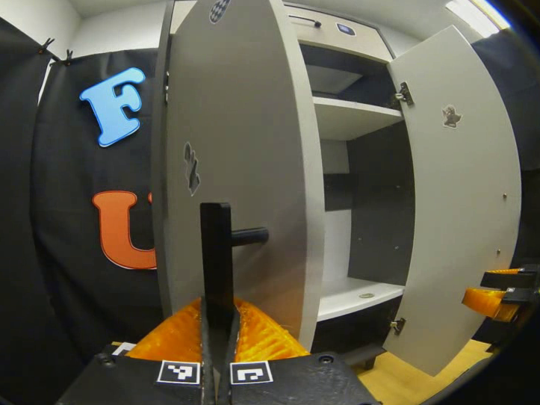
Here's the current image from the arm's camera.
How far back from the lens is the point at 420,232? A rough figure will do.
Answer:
~0.40 m.
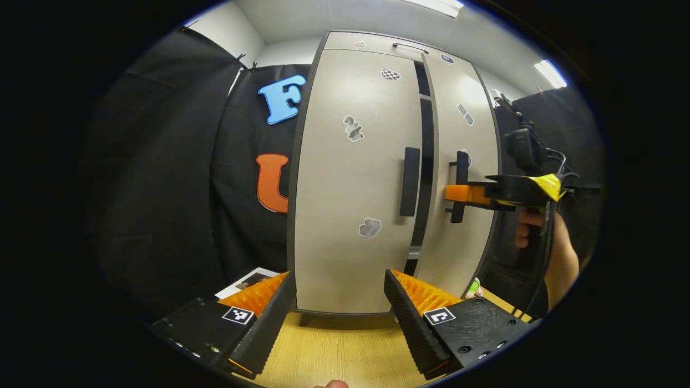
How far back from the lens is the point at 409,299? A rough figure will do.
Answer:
~0.09 m.
